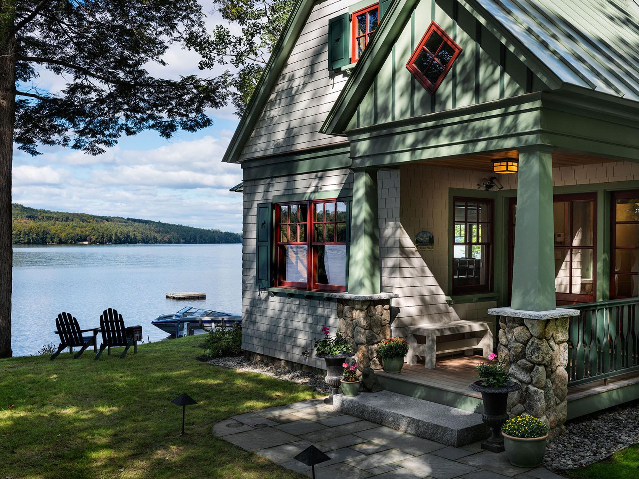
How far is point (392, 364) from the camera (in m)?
7.64
